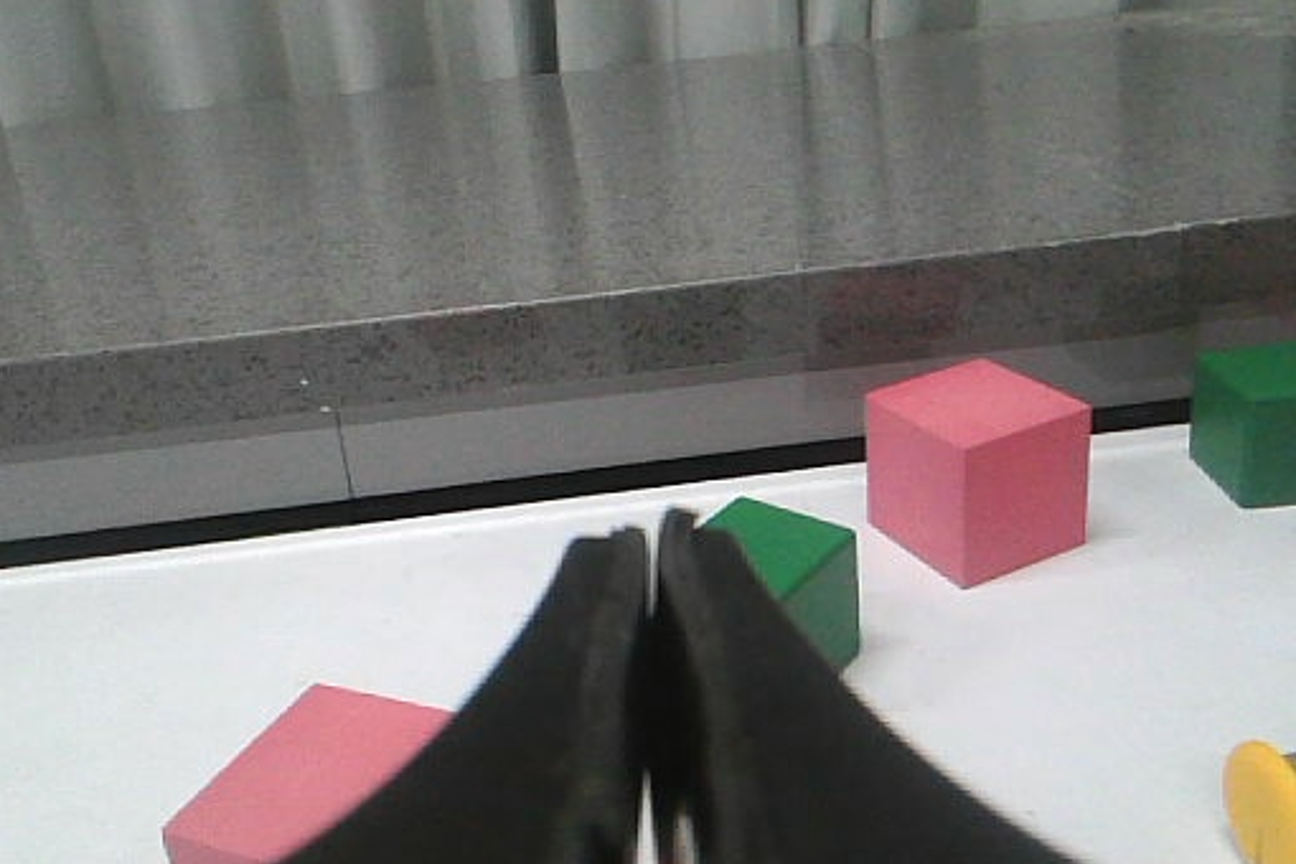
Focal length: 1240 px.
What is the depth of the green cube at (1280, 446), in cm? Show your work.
Actual size ~ 6.6 cm
Opposite edges: (1280, 344), (1280, 504)
Apparent size = 504 - 344 = 160 px
Depth = focal length * actual size / apparent size = 1240 * 6.6 / 160 = 51.1 cm
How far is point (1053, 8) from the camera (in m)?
1.14
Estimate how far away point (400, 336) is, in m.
0.53
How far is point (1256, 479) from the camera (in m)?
0.50
